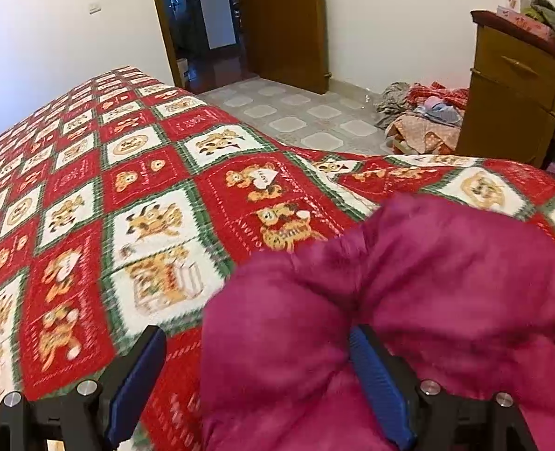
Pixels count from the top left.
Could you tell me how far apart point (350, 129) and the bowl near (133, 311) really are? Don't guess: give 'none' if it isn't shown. none
At which pixel can you see a tiled floor, and how far away, in centimetres? Don't guess: give 'none' if it isn't shown. (291, 117), 161.8 cm
How far is point (10, 246) from where the picture was taken? It's 21.6 cm away.
